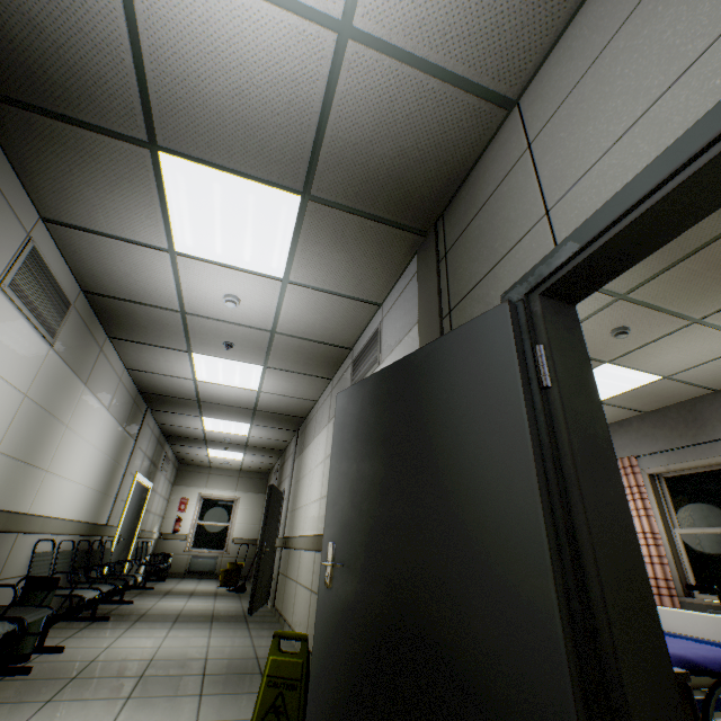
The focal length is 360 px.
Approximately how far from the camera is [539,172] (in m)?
1.71

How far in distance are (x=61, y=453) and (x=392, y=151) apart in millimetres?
4670

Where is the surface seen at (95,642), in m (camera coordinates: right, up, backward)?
(-2.88, -3.07, -3.92)

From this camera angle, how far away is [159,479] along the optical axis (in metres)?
9.55

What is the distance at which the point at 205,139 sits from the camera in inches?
89.7

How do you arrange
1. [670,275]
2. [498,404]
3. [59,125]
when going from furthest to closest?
[670,275]
[59,125]
[498,404]

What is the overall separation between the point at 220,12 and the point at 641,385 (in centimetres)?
601

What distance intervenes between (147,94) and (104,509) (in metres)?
6.21

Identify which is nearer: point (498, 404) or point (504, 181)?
point (498, 404)

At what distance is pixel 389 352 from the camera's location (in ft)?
10.6

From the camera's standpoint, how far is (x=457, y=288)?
2.24 metres

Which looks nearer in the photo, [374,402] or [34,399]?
[374,402]

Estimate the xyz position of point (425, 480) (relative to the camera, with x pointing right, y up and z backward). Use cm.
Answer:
(30, -55, -164)

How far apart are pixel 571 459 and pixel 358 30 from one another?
215 cm

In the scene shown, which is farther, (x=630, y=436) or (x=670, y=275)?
(x=630, y=436)

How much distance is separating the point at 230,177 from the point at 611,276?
2376mm

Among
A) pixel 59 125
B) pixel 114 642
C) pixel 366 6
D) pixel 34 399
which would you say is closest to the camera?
pixel 366 6

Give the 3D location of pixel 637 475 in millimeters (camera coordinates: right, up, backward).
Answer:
(4354, -1818, -5676)

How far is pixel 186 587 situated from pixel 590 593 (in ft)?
34.2

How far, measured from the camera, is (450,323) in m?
2.25

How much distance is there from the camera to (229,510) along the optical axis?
12281 millimetres

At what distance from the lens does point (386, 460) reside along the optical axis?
1.92m

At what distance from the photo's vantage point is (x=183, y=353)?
4922mm
